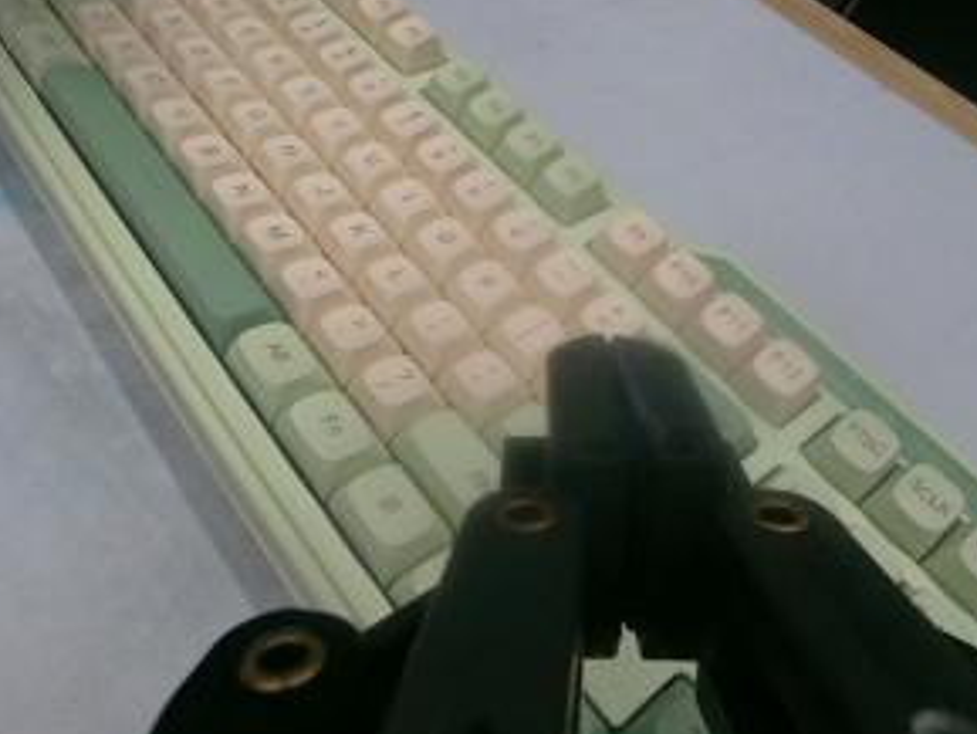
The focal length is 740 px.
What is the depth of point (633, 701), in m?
0.14
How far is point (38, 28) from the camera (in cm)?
22.4
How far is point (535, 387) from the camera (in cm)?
18.1
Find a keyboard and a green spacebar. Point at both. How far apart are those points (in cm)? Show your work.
Keyboard: at (349, 235), depth: about 19.6 cm
Green spacebar: at (221, 292), depth: about 17.8 cm
Difference in the image plane: about 3.2 cm
Depth difference = 19.6 - 17.8 = 1.8 cm
Total distance = sqrt(difference in the image plane^2 + depth difference^2) = sqrt(3.2^2 + 1.8^2) = 3.7 cm
